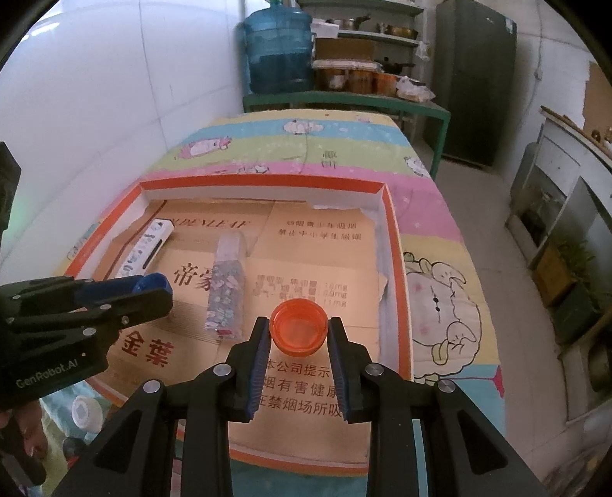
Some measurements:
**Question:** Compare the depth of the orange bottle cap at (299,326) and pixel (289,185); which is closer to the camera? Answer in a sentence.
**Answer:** Of pixel (289,185) and the orange bottle cap at (299,326), the one nearer the lens is the orange bottle cap at (299,326).

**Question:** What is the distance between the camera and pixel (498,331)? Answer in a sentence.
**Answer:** The z-distance from the camera to pixel (498,331) is 62.8 centimeters.

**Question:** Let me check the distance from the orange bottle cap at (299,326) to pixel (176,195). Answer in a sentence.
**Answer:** The orange bottle cap at (299,326) and pixel (176,195) sit about 23.2 centimeters from each other.

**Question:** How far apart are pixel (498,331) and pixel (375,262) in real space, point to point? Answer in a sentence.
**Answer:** The actual distance between pixel (498,331) and pixel (375,262) is close to 84.1 centimeters.

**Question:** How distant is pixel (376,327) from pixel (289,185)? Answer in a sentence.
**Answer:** The segment joining pixel (289,185) and pixel (376,327) has a length of 15.7 centimeters.

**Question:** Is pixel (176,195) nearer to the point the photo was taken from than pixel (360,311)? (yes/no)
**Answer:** No

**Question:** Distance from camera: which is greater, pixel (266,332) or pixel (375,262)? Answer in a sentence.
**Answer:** Between pixel (266,332) and pixel (375,262), the greater distance from the camera belongs to pixel (375,262).

